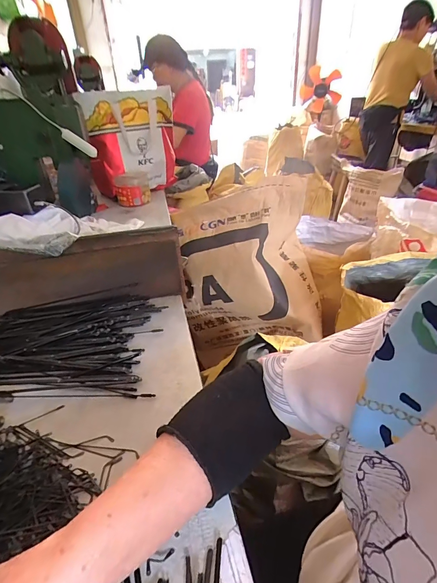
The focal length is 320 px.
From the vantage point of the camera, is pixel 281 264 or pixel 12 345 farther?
pixel 281 264

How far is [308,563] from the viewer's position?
32.4cm

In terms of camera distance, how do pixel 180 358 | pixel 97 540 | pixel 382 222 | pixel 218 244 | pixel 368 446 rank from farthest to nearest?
pixel 382 222, pixel 218 244, pixel 180 358, pixel 368 446, pixel 97 540

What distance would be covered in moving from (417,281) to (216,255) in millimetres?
668

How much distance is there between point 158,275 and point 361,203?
2286 millimetres

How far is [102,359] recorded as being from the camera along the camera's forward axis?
0.414 m

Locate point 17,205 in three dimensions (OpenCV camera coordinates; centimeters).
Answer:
(-39.0, -16.7, 62.2)

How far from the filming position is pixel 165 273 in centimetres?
53.4

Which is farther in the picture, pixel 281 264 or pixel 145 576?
pixel 281 264

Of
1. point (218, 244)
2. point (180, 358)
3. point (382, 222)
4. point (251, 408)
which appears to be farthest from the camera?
point (382, 222)

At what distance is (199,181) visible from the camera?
1455mm

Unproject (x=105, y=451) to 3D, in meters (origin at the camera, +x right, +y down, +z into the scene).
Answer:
(-0.113, 0.159, 0.318)

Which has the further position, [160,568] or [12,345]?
[12,345]

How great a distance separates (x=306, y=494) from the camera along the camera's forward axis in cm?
57.6

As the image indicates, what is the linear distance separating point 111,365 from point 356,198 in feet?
8.046

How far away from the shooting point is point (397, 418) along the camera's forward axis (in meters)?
0.200

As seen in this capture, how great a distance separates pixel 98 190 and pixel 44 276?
0.623 m

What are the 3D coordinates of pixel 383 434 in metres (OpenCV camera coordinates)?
(0.108, 0.093, 0.209)

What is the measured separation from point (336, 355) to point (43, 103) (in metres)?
0.837

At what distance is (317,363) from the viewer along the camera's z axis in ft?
0.850

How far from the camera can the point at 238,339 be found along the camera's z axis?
1.036 meters

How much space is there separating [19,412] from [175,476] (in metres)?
0.226

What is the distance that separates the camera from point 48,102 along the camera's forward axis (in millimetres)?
737
